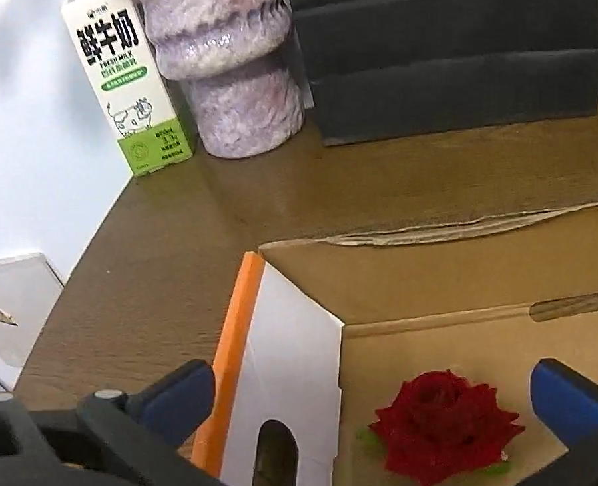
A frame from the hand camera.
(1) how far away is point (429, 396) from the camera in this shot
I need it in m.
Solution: 0.207 m
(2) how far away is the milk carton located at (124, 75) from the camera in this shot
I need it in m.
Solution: 0.462 m
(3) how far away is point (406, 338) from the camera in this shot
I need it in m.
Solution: 0.264 m
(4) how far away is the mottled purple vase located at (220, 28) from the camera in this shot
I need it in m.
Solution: 0.393 m
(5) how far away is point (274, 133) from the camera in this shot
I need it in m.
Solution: 0.474 m
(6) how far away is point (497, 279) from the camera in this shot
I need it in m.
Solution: 0.240 m
